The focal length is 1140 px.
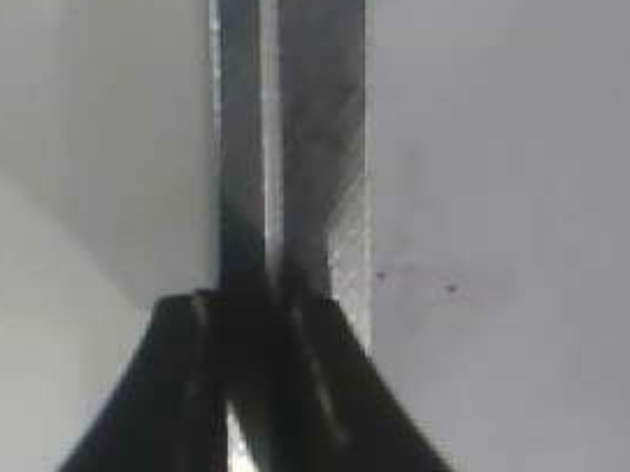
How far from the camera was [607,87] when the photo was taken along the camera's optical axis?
0.417 ft

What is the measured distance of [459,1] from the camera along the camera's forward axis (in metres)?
0.12

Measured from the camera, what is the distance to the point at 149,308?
0.433 ft

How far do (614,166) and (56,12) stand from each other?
6.4cm

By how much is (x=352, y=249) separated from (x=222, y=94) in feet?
0.07

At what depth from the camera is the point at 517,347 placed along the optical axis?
5.41 inches

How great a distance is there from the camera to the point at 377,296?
0.437ft

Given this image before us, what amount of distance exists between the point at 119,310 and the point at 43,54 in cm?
3.1

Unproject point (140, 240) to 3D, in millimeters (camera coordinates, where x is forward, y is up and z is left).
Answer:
(129, -1, 20)

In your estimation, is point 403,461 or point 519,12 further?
point 519,12

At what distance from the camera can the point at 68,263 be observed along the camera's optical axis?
5.08 inches

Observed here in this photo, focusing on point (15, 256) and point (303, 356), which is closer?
point (303, 356)

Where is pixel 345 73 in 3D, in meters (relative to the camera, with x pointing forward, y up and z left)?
(0.120, 0.017, -0.003)

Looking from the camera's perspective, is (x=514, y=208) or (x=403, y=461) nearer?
(x=403, y=461)

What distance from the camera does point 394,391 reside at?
0.14m

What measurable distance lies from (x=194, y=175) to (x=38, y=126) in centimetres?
1.8

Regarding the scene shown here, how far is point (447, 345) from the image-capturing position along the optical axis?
0.448 feet

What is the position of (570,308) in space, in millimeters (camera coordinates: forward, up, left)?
(136, -8, -29)

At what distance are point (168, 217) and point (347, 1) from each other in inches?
1.25

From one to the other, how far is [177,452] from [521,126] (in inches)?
2.30

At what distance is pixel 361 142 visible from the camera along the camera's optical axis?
12.3 cm
